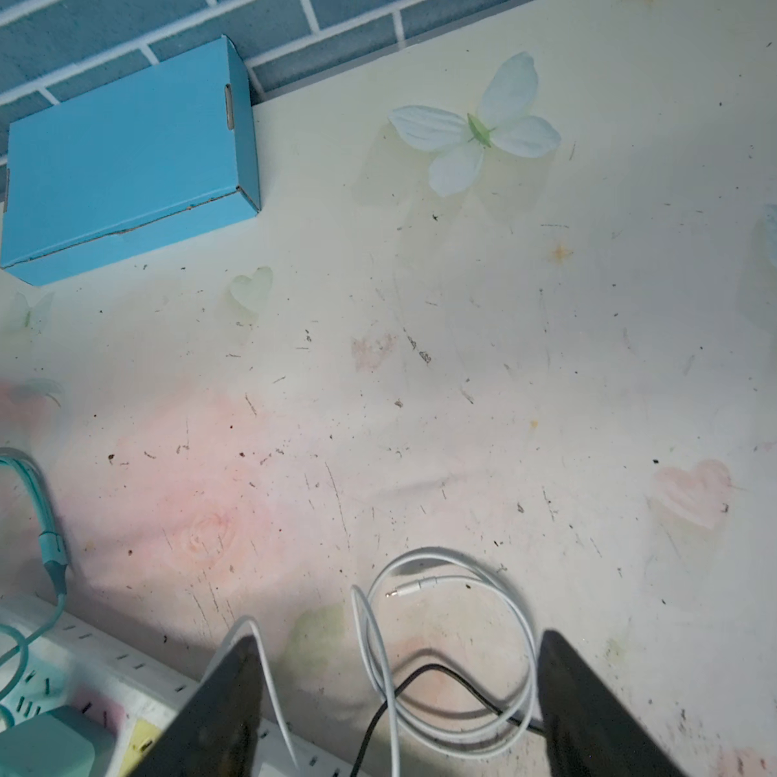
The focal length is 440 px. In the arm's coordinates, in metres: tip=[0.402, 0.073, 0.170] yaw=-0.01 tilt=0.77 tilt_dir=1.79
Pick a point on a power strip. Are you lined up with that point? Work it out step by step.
Power strip: pixel (87, 670)
Going straight down, the gripper lands at: (451, 583)
Gap right in the image ≈ -0.202 m
Gap up in the image ≈ -0.045 m
Image right, in the arm's axes = (cos(yaw), sin(yaw)) = (cos(-0.01), sin(-0.01)) = (1.000, -0.010)
Image up, in the arm's axes = (-sin(yaw), cos(yaw)) = (0.010, 1.000)
Move = gap right * image right + gap up * image up = -0.202 * (1.000, -0.010) + (-0.045) * (0.010, 1.000) = (-0.202, -0.043) m
New position = tip + move = (0.402, 0.073) + (-0.202, -0.043) = (0.200, 0.030) m
Distance to move = sqrt((-0.202)^2 + (-0.043)^2) = 0.207 m
Lined up (within 0.02 m)? 0.207 >= 0.02, so no
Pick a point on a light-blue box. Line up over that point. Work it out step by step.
Light-blue box: pixel (134, 163)
Going straight down, the gripper lands at: (451, 583)
Gap right in the image ≈ -0.222 m
Gap up in the image ≈ 0.272 m
Image right, in the arm's axes = (cos(yaw), sin(yaw)) = (cos(-0.01), sin(-0.01)) = (1.000, -0.010)
Image up, in the arm's axes = (-sin(yaw), cos(yaw)) = (0.010, 1.000)
Move = gap right * image right + gap up * image up = -0.222 * (1.000, -0.010) + 0.272 * (0.010, 1.000) = (-0.219, 0.274) m
New position = tip + move = (0.402, 0.073) + (-0.219, 0.274) = (0.183, 0.347) m
Distance to move = sqrt((-0.219)^2 + 0.274^2) = 0.351 m
Already lined up (within 0.02 m)? 0.351 >= 0.02, so no
